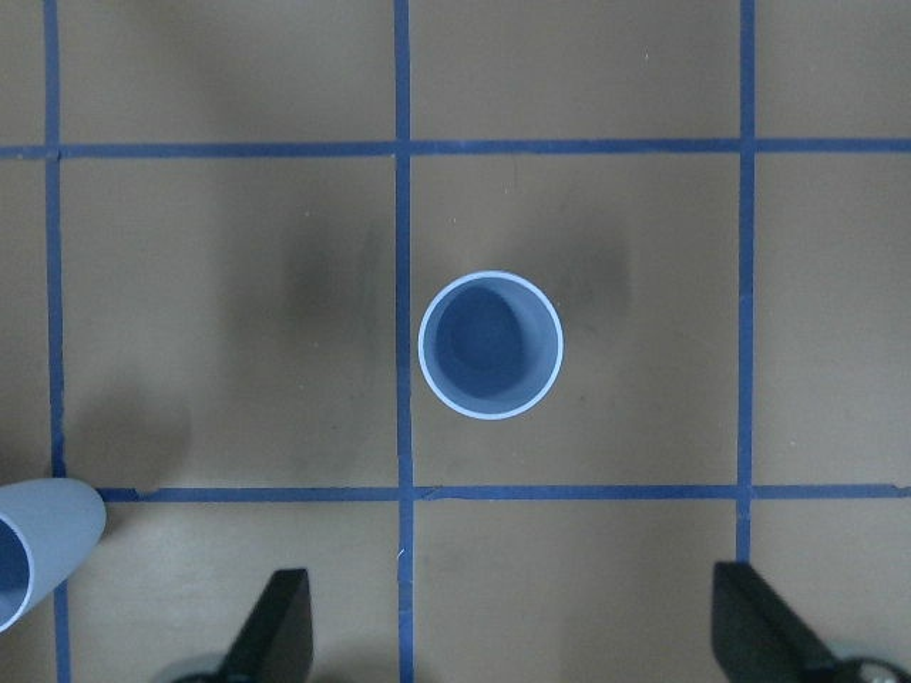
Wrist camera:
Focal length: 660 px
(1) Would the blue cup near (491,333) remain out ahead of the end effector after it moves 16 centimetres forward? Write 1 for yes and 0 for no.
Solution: 1
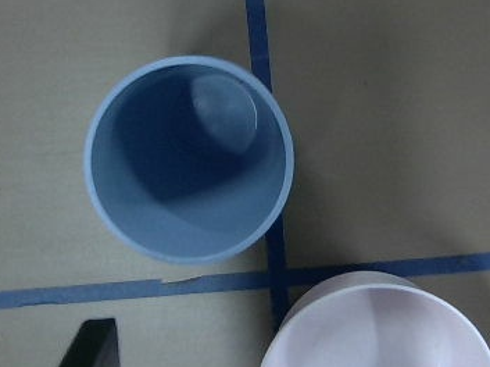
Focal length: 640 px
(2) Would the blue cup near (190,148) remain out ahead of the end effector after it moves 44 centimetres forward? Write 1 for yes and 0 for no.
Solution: 0
